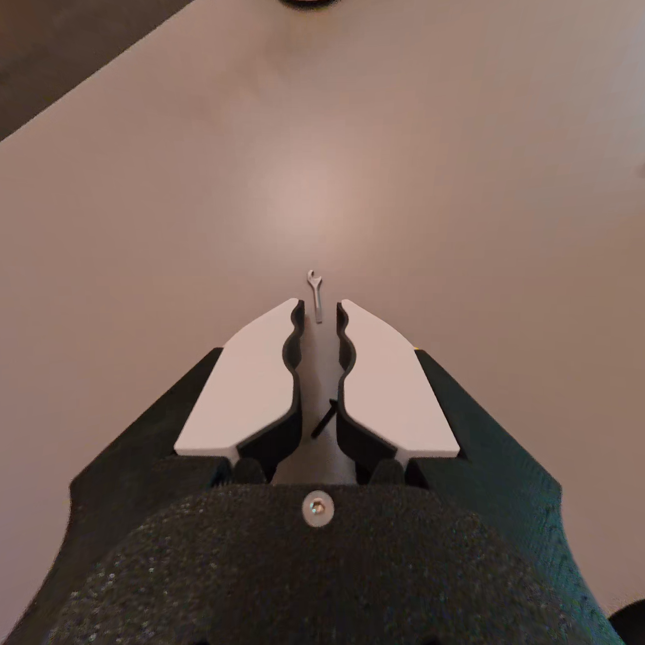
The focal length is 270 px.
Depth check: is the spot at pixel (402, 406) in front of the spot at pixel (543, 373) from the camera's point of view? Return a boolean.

True

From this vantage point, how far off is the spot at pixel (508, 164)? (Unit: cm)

Roughly 16 centimetres

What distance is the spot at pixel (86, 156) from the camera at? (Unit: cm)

Roughly 16 centimetres

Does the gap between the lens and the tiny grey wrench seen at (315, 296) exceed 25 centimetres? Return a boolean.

False

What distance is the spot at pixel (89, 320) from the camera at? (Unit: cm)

Roughly 16 centimetres

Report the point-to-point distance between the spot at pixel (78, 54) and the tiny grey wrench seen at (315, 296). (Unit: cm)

Roughly 21 centimetres

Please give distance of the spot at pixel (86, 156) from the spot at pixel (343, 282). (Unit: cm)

Roughly 17 centimetres

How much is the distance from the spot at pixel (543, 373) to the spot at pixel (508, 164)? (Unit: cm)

Roughly 12 centimetres

